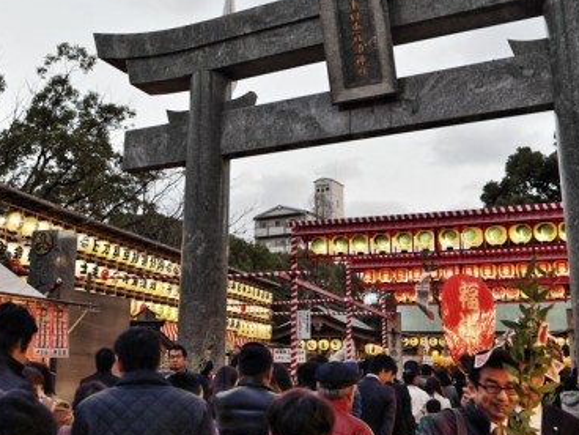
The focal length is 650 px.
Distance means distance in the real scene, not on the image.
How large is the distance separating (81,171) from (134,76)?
15.1 meters

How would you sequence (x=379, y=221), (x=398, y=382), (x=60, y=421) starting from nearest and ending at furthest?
(x=60, y=421)
(x=398, y=382)
(x=379, y=221)

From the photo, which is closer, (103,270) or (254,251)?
(103,270)

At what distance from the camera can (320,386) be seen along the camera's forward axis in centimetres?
502

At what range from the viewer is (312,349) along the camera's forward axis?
35.2m

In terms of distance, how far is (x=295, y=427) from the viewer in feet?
8.17

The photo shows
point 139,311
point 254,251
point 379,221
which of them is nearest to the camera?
point 379,221

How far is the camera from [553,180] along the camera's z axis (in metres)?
33.7

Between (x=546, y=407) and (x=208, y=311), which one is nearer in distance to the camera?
(x=546, y=407)

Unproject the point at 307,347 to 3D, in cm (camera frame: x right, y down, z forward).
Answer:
(89, 696, 3512)

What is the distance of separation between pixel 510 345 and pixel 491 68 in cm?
698

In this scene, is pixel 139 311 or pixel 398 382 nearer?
pixel 398 382

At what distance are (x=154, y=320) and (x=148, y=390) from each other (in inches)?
751

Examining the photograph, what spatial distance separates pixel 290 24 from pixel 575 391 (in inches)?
281

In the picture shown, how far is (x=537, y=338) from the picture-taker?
3307 millimetres

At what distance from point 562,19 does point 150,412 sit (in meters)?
7.99

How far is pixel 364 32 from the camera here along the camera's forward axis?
10.0 metres

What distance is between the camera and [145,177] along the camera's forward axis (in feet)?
94.1

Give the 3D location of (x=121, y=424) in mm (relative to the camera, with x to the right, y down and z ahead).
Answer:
(-905, 1119, 3410)

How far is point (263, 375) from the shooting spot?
4896 mm

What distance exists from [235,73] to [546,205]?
1279cm

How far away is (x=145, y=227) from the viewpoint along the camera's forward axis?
30080 millimetres

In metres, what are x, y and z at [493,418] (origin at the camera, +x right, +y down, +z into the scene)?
(1.06, 1.06, 3.60)
